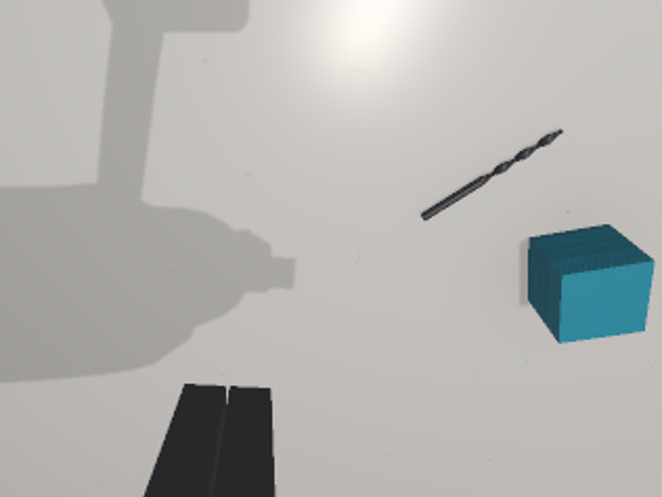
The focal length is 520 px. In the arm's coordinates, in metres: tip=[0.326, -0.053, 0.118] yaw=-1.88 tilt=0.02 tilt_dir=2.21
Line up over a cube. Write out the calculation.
Cube: at (589, 284)
Going straight down, the gripper lands at: (258, 228)
Error right in the picture: about 0.121 m
Error up in the picture: about 0.001 m
Picture right, in the arm's axes = (cos(yaw), sin(yaw)) = (cos(-1.88), sin(-1.88)) = (-0.304, -0.953)
Picture up, in the arm's axes = (-sin(yaw), cos(yaw)) = (0.953, -0.304)
Move = error right * picture right + error up * picture up = 0.121 * (-0.304, -0.953) + 0.001 * (0.953, -0.304) = (-0.036, -0.116) m
Target = tip + move = (0.326, -0.053) + (-0.036, -0.116) = (0.290, -0.169) m
Distance to move = sqrt((-0.036)^2 + (-0.116)^2) = 0.121 m
Lined up before moving (within 0.02 m)? 0.121 >= 0.02, so no
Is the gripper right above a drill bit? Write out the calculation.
Drill bit: at (487, 177)
Going straight down, the gripper lands at: (258, 228)
Error right in the picture: about 0.086 m
Error up in the picture: about 0.029 m
Picture right, in the arm's axes = (cos(yaw), sin(yaw)) = (cos(-1.88), sin(-1.88)) = (-0.304, -0.953)
Picture up, in the arm's axes = (-sin(yaw), cos(yaw)) = (0.953, -0.304)
Move = error right * picture right + error up * picture up = 0.086 * (-0.304, -0.953) + 0.029 * (0.953, -0.304) = (0.001, -0.091) m
Target = tip + move = (0.326, -0.053) + (0.001, -0.091) = (0.327, -0.144) m
Distance to move = sqrt(0.001^2 + (-0.091)^2) = 0.091 m
Lined up (within 0.02 m)? 0.091 >= 0.02, so no
